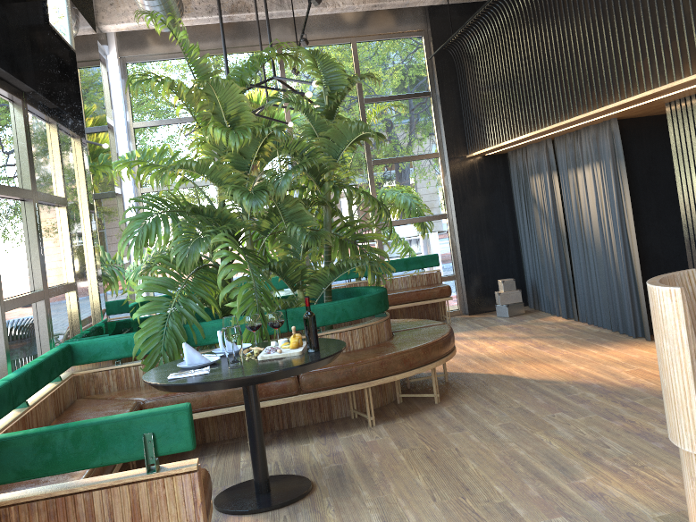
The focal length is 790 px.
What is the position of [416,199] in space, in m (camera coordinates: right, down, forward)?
(0.90, -0.80, 10.37)

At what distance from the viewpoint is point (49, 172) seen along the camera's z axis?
18.8 feet

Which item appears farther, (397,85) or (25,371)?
(397,85)

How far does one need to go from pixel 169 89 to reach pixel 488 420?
3.63 meters

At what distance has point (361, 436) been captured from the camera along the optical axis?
5381 millimetres

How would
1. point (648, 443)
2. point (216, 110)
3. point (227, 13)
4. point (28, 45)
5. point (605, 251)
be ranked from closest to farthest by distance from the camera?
point (648, 443), point (28, 45), point (216, 110), point (605, 251), point (227, 13)

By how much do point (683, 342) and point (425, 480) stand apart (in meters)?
2.36

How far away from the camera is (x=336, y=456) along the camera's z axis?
16.5ft

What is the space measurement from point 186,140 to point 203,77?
3442mm

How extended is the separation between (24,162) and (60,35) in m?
0.94

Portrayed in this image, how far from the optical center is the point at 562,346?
24.2ft

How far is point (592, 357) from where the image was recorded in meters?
6.74

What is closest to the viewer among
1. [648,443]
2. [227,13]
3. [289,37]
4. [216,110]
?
[648,443]

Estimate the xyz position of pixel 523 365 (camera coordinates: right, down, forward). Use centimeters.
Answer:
(150, 89, 683)

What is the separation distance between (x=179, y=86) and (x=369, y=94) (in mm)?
4567

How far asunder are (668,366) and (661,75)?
3563 mm

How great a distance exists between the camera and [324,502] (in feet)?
13.9

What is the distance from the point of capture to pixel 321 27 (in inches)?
395

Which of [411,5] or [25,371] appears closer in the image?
[25,371]

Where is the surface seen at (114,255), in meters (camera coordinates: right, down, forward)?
(-1.84, -0.05, 6.42)

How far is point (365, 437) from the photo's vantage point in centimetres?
535

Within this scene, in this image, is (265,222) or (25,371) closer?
(25,371)

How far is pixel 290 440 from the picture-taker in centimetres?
556
